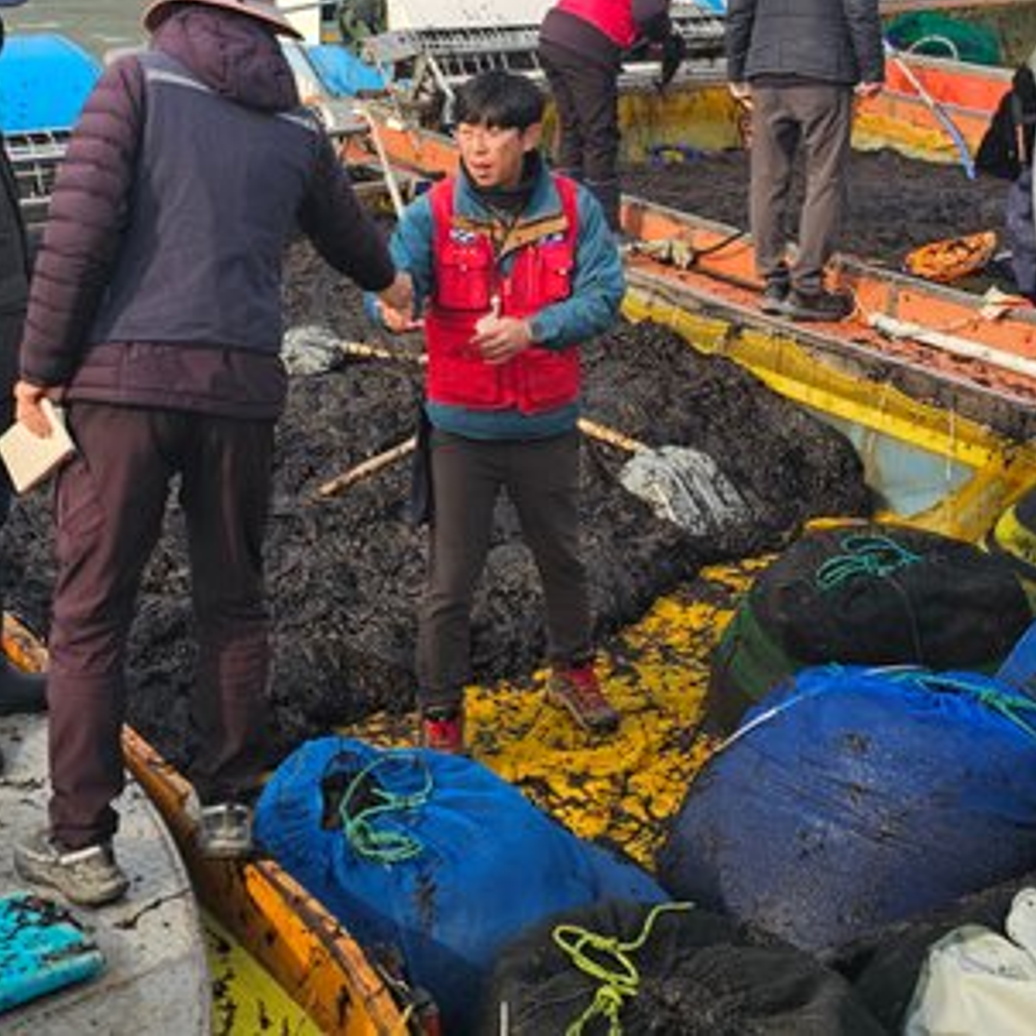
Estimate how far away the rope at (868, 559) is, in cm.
452.7
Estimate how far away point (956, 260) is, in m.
7.777
